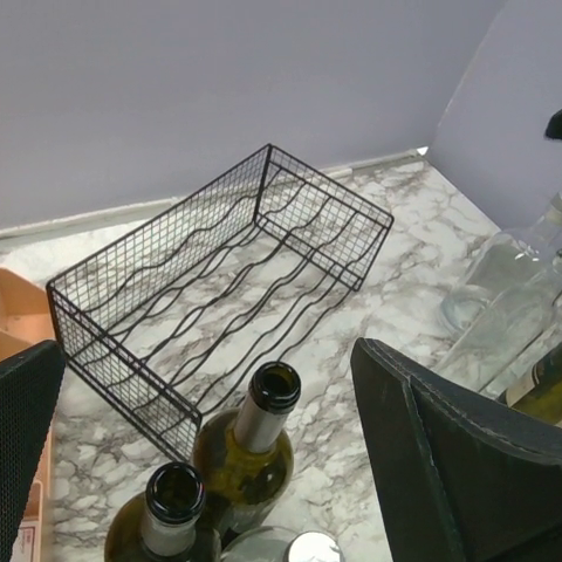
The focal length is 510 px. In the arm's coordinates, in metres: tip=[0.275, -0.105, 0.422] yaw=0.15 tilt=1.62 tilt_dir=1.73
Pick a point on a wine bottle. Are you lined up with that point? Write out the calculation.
Wine bottle: at (155, 535)
Spot straight below the gripper: (174, 502)
Error right in the image ≈ -0.007 m
Error up in the image ≈ -0.004 m
Image right, in the arm's axes = (cos(yaw), sin(yaw)) = (cos(0.15), sin(0.15)) = (0.989, 0.149)
Image up, in the arm's axes = (-sin(yaw), cos(yaw)) = (-0.149, 0.989)
Move = error right × image right + error up × image up = -0.007 × (0.989, 0.149) + (-0.004) × (-0.149, 0.989) = (-0.006, -0.005) m
Goal = tip + move = (0.275, -0.105) + (-0.006, -0.005) = (0.269, -0.110) m
Length of the move = √((-0.006)² + (-0.005)²) = 0.008 m
Lined up (within 0.02 m)? 0.008 < 0.02, so yes
